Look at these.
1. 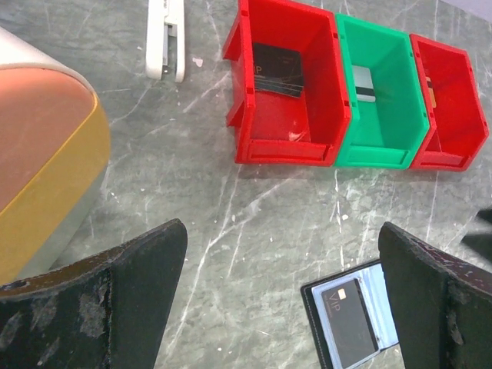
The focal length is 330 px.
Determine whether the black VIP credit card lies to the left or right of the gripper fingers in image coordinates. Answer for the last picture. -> right
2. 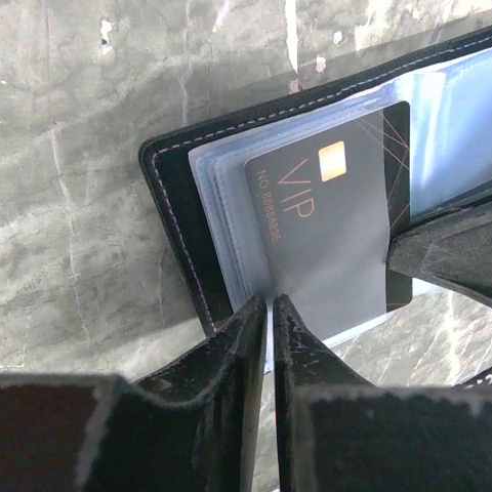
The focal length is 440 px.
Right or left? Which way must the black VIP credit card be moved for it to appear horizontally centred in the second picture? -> left
